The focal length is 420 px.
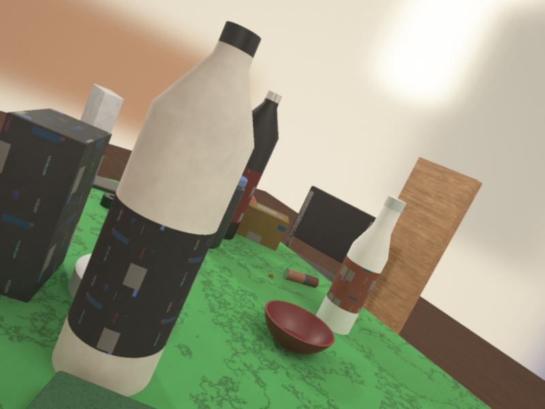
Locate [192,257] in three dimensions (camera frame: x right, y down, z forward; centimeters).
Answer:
(-6.4, 4.2, 33.7)

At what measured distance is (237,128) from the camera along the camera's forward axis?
12.44 inches

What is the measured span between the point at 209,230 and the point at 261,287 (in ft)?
1.308

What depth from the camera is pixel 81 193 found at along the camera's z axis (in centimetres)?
45.0

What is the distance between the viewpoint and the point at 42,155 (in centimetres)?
38.1

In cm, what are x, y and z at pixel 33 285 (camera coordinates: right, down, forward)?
(-23.1, 7.8, 40.9)

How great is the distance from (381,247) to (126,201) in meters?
0.441

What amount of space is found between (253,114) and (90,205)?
347 mm

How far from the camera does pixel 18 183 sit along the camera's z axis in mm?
384

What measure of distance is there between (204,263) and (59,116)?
34.2cm

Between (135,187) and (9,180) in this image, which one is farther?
(9,180)

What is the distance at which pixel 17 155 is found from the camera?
378 mm

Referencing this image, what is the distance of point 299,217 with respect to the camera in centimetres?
242.8

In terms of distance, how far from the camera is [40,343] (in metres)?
0.370

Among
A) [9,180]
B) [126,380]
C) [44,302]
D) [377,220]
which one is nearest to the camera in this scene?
[126,380]

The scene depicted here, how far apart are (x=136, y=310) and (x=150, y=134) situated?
0.444 feet

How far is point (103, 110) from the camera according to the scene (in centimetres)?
265.1

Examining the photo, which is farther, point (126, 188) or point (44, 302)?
point (44, 302)

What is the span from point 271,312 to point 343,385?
5.24 inches

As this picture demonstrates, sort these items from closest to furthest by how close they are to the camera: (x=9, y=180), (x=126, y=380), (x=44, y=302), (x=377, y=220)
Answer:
(x=126, y=380), (x=9, y=180), (x=44, y=302), (x=377, y=220)

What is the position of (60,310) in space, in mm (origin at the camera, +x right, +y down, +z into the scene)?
(-213, 106, 425)

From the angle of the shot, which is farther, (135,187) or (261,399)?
(261,399)

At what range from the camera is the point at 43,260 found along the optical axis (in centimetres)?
40.6
